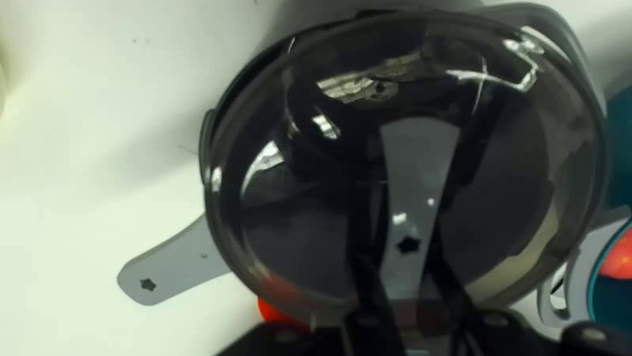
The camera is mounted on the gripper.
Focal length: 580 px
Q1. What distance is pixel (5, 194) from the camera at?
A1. Around 331 mm

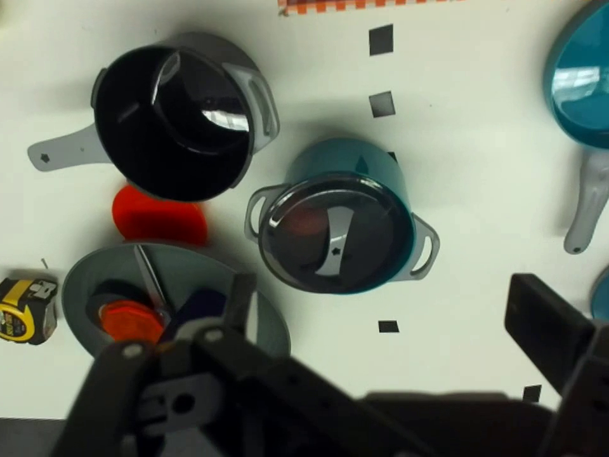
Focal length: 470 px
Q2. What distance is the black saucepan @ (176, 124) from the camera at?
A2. Around 391 mm

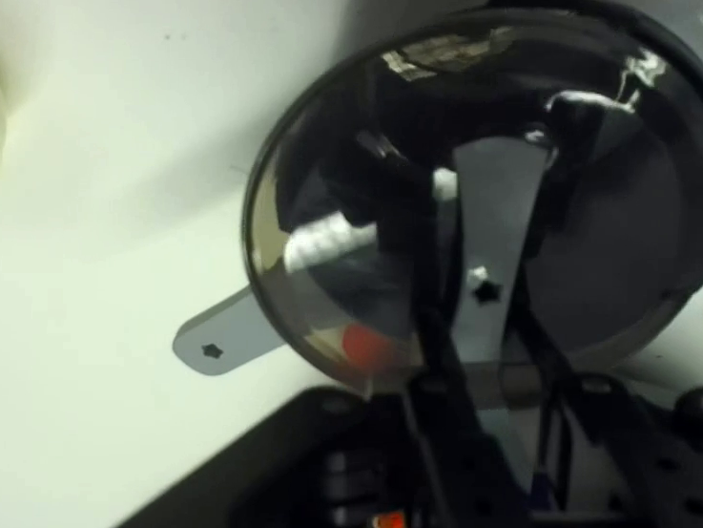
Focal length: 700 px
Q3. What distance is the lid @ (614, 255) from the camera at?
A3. Around 175 mm

